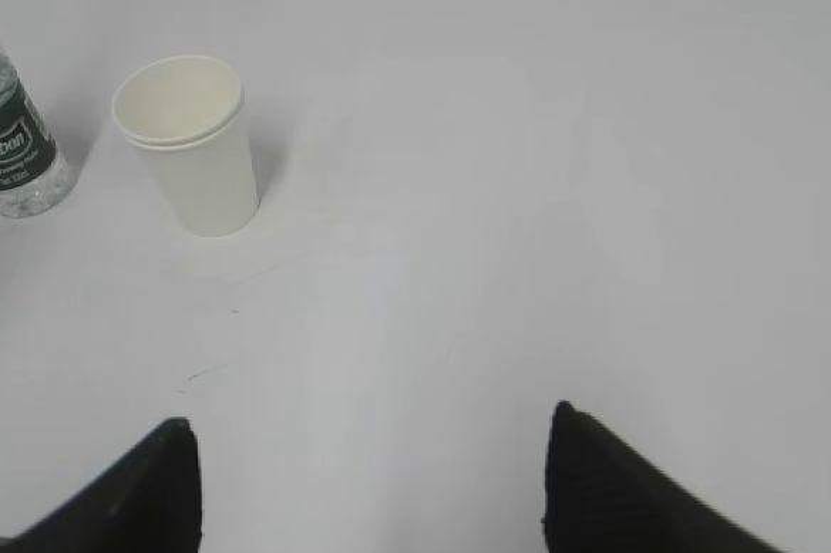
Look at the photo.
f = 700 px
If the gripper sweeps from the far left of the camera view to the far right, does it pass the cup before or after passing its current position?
before
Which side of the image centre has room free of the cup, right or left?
right
